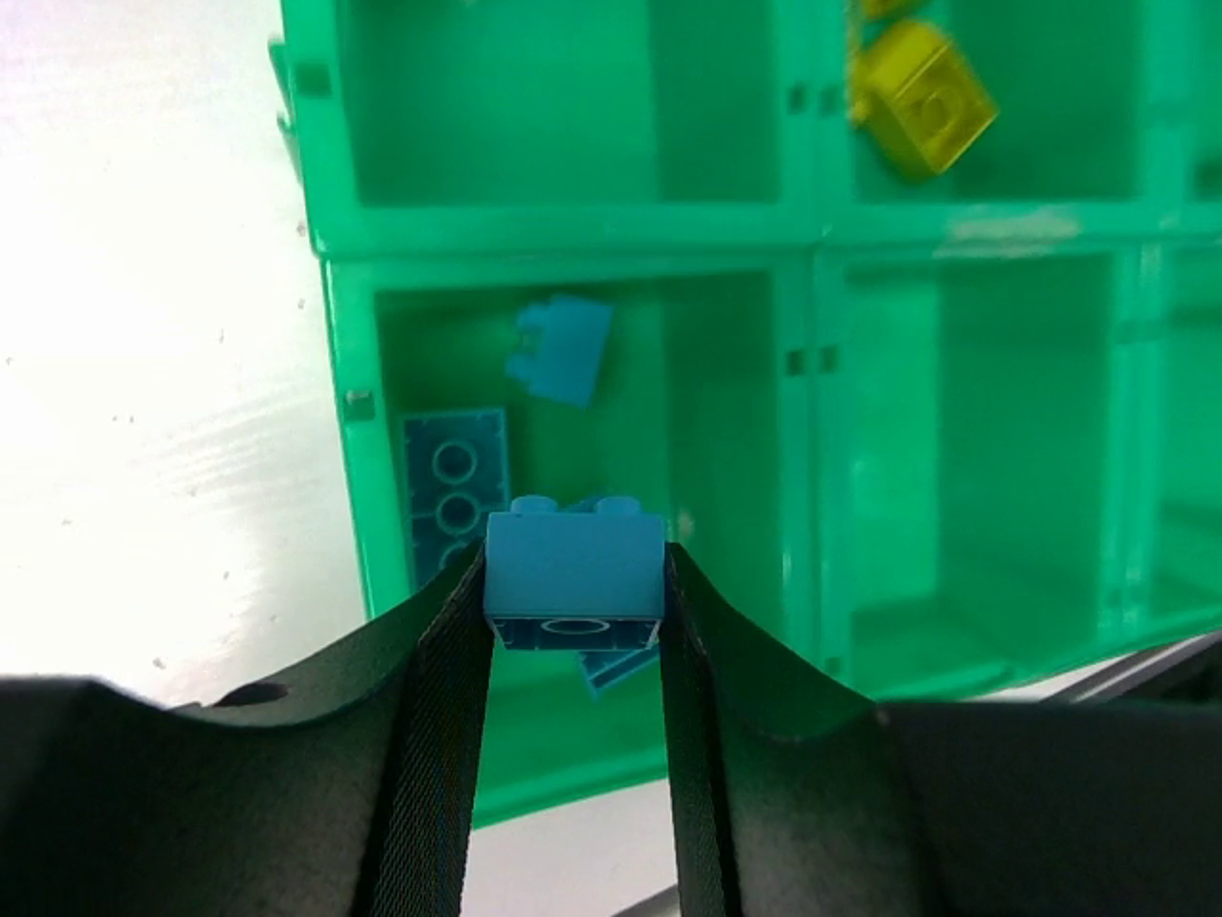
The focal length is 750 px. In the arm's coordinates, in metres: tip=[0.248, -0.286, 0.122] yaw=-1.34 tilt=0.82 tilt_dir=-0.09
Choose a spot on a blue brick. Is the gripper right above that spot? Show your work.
Blue brick: at (573, 570)
Where the gripper would land: (578, 552)
Offset right in the image ≈ -0.006 m
Offset up in the image ≈ 0.001 m
Image right, in the arm's axes = (cos(yaw), sin(yaw)) = (cos(-1.34), sin(-1.34)) = (0.229, -0.973)
Image up, in the arm's axes = (-sin(yaw), cos(yaw)) = (0.973, 0.229)
Move = offset right × image right + offset up × image up = -0.006 × (0.229, -0.973) + 0.001 × (0.973, 0.229) = (0.000, 0.006) m
New position = tip + move = (0.248, -0.286) + (0.000, 0.006) = (0.248, -0.280) m
Length of the move = √(0.000² + 0.006²) = 0.006 m
Lined up (within 0.02 m)? 0.006 < 0.02, so yes
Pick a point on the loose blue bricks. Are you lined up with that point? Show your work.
Loose blue bricks: at (455, 465)
Where the gripper would land: (578, 552)
Offset right in the image ≈ -0.014 m
Offset up in the image ≈ 0.007 m
Image right, in the arm's axes = (cos(yaw), sin(yaw)) = (cos(-1.34), sin(-1.34)) = (0.229, -0.973)
Image up, in the arm's axes = (-sin(yaw), cos(yaw)) = (0.973, 0.229)
Move = offset right × image right + offset up × image up = -0.014 × (0.229, -0.973) + 0.007 × (0.973, 0.229) = (0.004, 0.015) m
New position = tip + move = (0.248, -0.286) + (0.004, 0.015) = (0.252, -0.271) m
Length of the move = √(0.004² + 0.015²) = 0.016 m
Lined up (within 0.02 m)? 0.016 < 0.02, so yes
